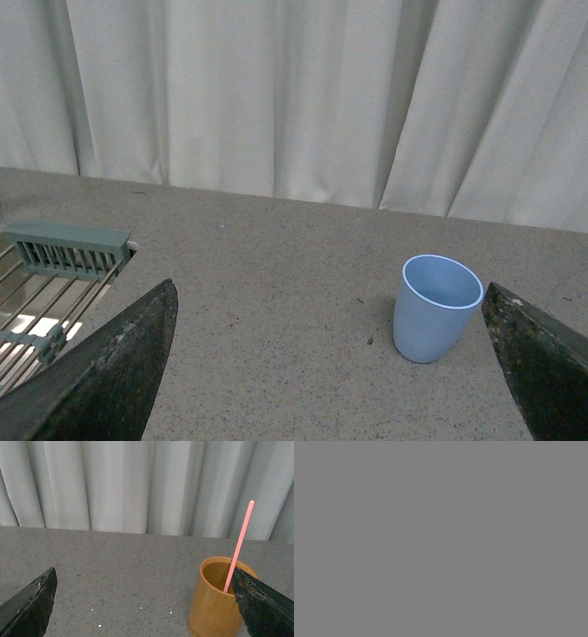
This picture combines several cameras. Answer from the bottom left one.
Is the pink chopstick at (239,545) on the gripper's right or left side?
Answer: right
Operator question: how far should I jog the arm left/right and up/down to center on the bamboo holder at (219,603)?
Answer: right: 0.124 metres, down: 0.169 metres
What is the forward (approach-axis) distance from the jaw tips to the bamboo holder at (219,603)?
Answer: 0.122 metres
